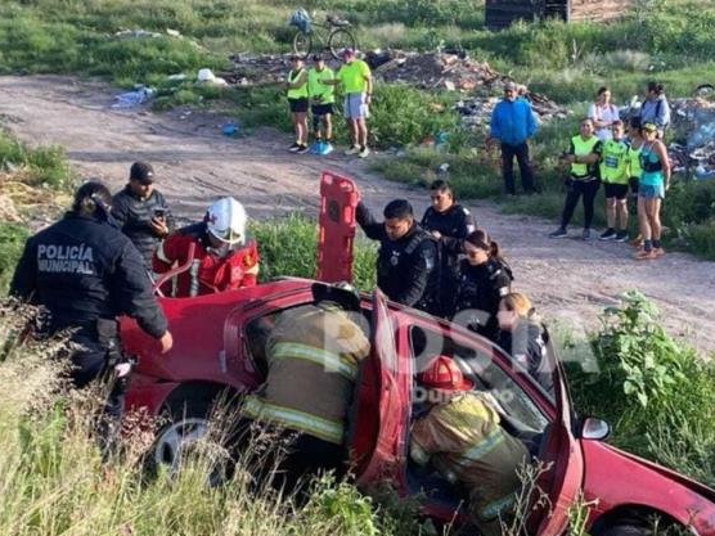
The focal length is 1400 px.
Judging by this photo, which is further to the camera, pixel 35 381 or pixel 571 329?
pixel 571 329

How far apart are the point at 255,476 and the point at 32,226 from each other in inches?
335

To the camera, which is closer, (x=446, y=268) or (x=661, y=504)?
(x=661, y=504)

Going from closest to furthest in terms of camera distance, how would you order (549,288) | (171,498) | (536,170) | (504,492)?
1. (171,498)
2. (504,492)
3. (549,288)
4. (536,170)

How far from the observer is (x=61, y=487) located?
518 centimetres

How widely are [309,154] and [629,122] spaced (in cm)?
527

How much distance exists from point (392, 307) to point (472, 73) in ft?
54.9

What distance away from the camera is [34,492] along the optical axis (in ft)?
17.2

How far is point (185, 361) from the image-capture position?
7.14 m

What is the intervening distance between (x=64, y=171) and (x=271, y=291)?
33.5 feet

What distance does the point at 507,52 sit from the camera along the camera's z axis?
26.5 m

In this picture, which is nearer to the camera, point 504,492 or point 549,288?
point 504,492

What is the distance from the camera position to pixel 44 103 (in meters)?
23.3

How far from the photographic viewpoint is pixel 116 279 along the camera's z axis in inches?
293

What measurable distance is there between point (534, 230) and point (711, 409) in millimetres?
7024

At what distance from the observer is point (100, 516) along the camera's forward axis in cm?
508

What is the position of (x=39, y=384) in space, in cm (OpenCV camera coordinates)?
(-138, 51, 618)

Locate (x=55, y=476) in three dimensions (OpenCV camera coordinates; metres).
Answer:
(-1.17, 0.81, 5.55)

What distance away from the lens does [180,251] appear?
9.22 metres

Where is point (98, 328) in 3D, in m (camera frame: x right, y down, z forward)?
(-1.36, 0.32, 7.49)

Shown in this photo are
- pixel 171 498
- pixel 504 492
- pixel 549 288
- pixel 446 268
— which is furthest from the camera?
pixel 549 288

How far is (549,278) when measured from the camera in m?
13.9

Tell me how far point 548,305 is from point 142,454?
7460 millimetres
